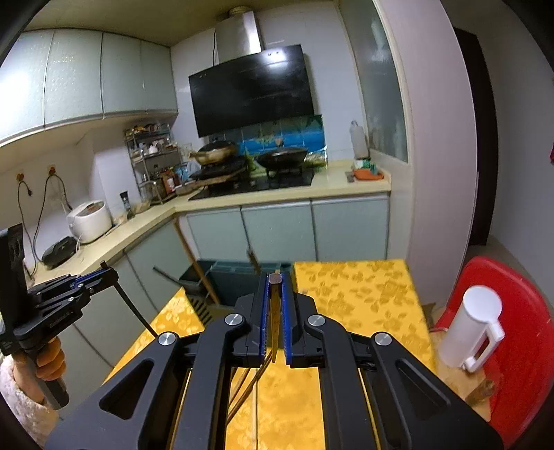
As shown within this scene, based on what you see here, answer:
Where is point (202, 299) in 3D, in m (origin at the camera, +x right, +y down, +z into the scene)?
(-0.134, 0.132, 0.362)

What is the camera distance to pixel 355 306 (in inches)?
17.12

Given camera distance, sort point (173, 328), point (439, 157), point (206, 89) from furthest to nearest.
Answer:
point (206, 89) → point (439, 157) → point (173, 328)

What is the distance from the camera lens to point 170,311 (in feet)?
1.692

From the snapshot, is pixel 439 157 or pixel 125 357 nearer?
pixel 125 357

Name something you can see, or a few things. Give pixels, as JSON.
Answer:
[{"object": "white jug", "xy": [471, 329]}, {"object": "red plastic chair", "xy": [519, 311]}]

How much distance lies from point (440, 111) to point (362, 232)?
2.268 feet

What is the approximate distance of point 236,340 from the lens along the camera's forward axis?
2.66 inches

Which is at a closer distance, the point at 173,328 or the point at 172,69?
the point at 173,328

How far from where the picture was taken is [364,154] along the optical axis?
1.240 meters

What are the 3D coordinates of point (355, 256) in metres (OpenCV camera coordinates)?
(0.429, 0.156, 1.080)

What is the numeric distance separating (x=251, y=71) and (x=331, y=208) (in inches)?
40.95

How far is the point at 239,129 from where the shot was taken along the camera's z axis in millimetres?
1461

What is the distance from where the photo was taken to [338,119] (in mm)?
1287

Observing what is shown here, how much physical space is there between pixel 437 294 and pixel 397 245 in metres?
0.333

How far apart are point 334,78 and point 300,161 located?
69.6 cm

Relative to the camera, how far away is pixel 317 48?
108.3 centimetres

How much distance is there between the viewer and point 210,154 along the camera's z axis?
1193 millimetres
